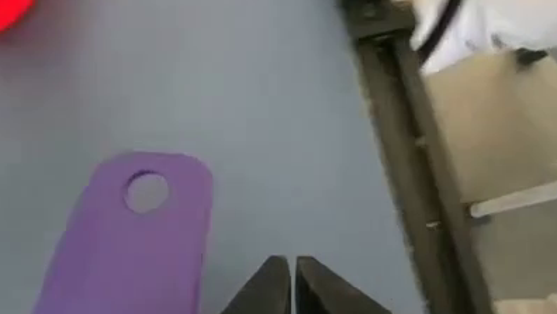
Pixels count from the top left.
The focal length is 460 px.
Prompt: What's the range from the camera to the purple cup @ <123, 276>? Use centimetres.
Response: approximately 14.8 centimetres

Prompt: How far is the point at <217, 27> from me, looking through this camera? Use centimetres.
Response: approximately 17.6 centimetres

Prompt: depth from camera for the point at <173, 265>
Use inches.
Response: approximately 5.9 inches

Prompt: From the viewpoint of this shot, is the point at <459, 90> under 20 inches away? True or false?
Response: false

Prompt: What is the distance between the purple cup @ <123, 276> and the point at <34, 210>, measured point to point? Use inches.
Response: approximately 1.7 inches

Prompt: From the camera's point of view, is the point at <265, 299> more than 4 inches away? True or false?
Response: false

